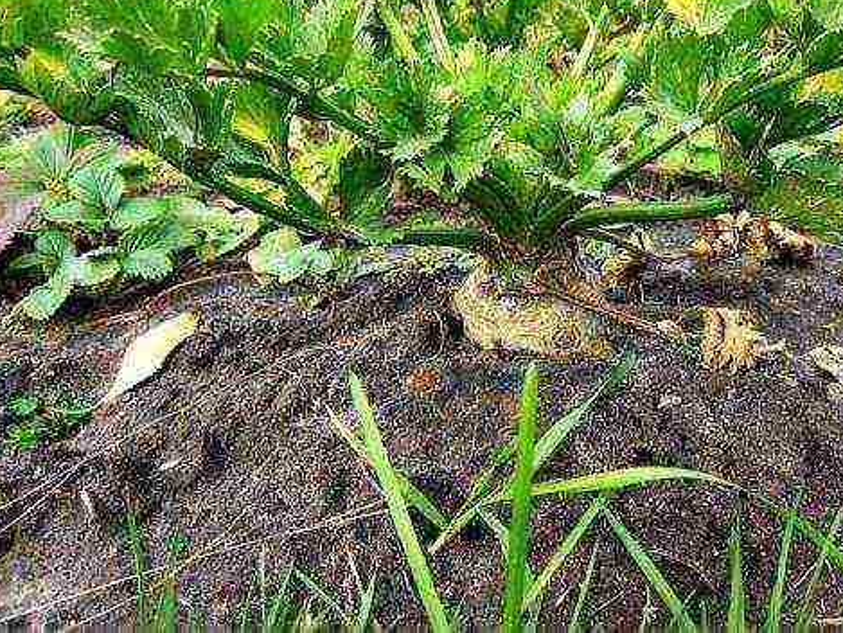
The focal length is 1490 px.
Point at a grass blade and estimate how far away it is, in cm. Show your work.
Position in the image: (540, 455)
Edges: (428, 549), (635, 358)
Span in pixels = √((635 - 428)² + (549 - 358)²) = 282 px
Real span ≈ 14.8 cm
Depth = focal length · real span / span in pixels = 1490 · 14.8 / 282 = 78.2 cm
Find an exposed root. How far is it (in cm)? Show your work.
Position in the image: (525, 320)
Edges: (453, 295), (610, 347)
Span in pixels = √((610 - 453)² + (347 - 295)²) = 165 px
Real span ≈ 11.2 cm
Depth = focal length · real span / span in pixels = 1490 · 11.2 / 165 = 101.1 cm
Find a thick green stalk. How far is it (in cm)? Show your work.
Position in the image: (649, 213)
Edges: (561, 227), (739, 200)
Span in pixels = √((739 - 561)² + (227 - 200)²) = 180 px
Real span ≈ 10.9 cm
Depth = focal length · real span / span in pixels = 1490 · 10.9 / 180 = 90.2 cm
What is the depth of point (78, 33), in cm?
74.7
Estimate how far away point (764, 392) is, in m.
1.00
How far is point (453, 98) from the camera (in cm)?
79.2
